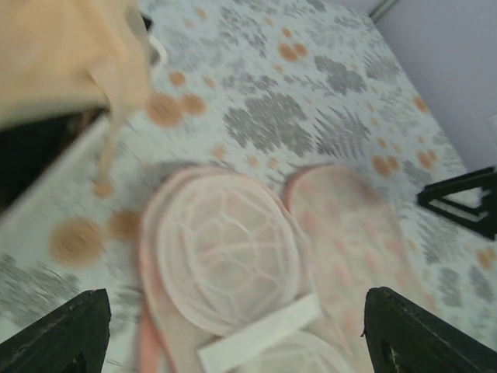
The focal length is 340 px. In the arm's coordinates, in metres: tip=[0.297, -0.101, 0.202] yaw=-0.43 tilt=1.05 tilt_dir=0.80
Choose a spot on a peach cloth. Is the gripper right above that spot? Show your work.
Peach cloth: pixel (9, 62)
Going straight down, the gripper lands at: (100, 349)
Error right in the image ≈ -0.093 m
Error up in the image ≈ 0.128 m
Image right, in the arm's axes = (cos(yaw), sin(yaw)) = (cos(-0.43), sin(-0.43)) = (0.909, -0.417)
Image up, in the arm's axes = (-sin(yaw), cos(yaw)) = (0.417, 0.909)
Move = error right × image right + error up × image up = -0.093 × (0.909, -0.417) + 0.128 × (0.417, 0.909) = (-0.031, 0.155) m
New position = tip + move = (0.297, -0.101) + (-0.031, 0.155) = (0.266, 0.054) m
Length of the move = √((-0.031)² + 0.155²) = 0.158 m
Lined up (within 0.02 m)? 0.158 ≥ 0.02, so no
